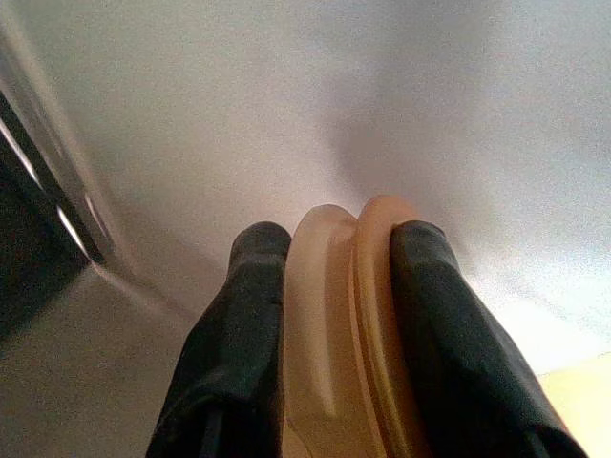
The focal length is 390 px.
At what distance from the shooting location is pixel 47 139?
22.04 inches

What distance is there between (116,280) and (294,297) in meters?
0.901

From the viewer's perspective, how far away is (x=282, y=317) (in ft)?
0.215

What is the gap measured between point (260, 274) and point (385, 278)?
0.080ft

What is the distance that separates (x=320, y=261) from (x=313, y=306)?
1.1cm

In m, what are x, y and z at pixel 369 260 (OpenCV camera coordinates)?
(0.012, 0.006, 0.079)

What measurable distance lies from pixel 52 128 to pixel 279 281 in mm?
582

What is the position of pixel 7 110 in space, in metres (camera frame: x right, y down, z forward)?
(-0.418, -0.163, 0.536)

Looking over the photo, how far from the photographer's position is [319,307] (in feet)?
0.234

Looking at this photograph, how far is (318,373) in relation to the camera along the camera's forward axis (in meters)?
0.065

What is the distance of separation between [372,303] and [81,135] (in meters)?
0.530

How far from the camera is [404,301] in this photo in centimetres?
6.8

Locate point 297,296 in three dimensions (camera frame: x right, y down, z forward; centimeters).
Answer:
(-0.2, 1.3, 7.3)

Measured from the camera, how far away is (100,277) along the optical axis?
860 millimetres

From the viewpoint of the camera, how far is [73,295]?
0.827 m

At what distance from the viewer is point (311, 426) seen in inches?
2.51

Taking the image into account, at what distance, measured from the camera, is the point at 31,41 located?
1.237 feet

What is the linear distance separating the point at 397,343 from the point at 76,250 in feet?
3.062
